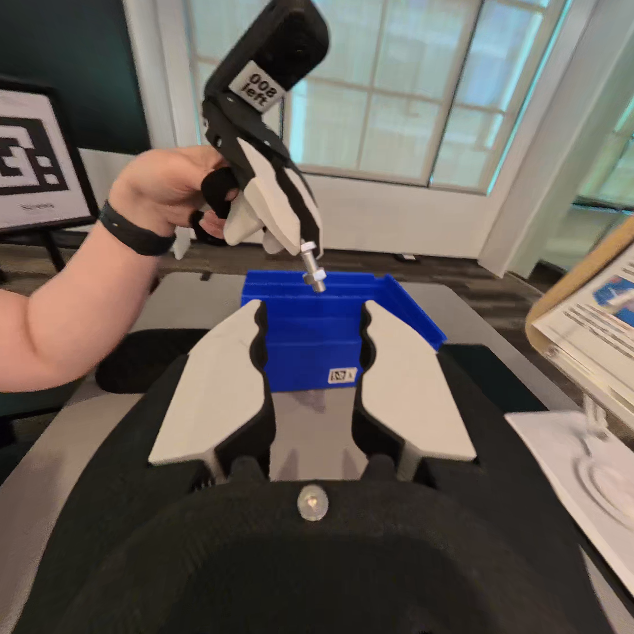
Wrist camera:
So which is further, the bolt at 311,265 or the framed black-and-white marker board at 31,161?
the framed black-and-white marker board

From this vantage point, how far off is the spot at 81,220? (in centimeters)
It's 73.0 cm away.

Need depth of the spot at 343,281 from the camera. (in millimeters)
Roughly 530 mm from the viewpoint.

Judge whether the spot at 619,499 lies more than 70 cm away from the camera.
no

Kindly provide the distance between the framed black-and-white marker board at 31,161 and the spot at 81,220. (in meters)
0.151 m or so.

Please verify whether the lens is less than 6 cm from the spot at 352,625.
yes

